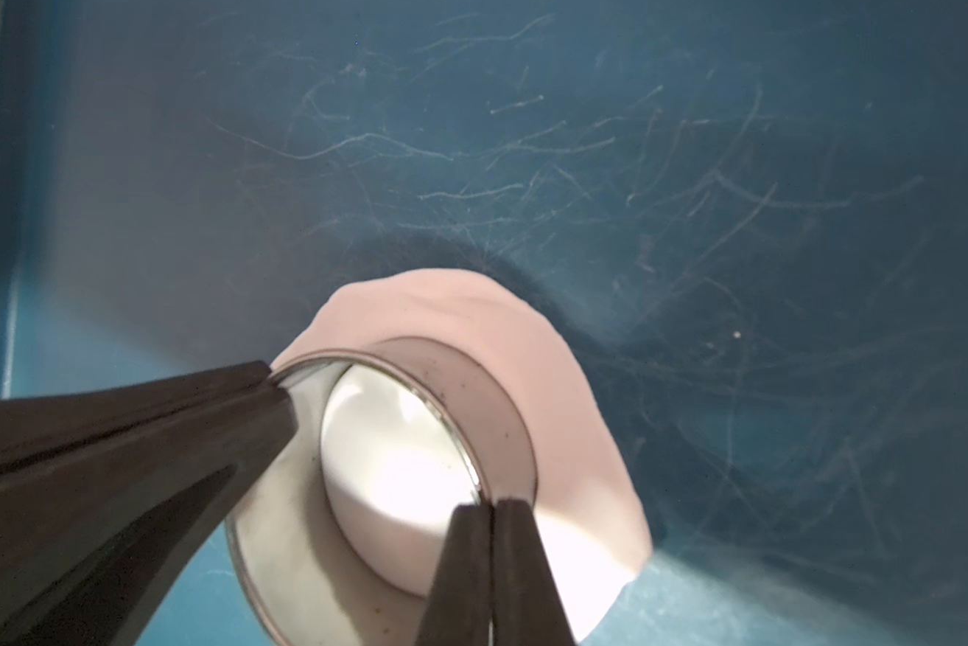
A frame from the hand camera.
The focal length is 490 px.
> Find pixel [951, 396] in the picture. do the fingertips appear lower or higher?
In the picture, the fingertips appear lower than pixel [951, 396].
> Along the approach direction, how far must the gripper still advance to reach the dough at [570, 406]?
Approx. 2.7cm.
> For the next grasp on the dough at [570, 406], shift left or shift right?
It's right for the dough at [570, 406].
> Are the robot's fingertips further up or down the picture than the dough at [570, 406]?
The robot's fingertips are further down in the picture.
